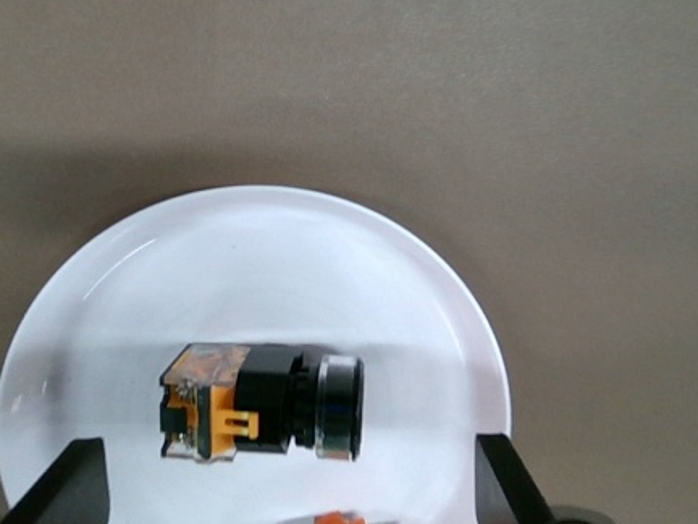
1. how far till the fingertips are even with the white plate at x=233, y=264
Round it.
7 cm
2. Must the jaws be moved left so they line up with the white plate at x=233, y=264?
yep
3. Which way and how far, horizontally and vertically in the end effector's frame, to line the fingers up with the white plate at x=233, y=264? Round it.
2 cm to the left, then 4 cm up
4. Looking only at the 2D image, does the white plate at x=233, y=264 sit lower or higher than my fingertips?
higher
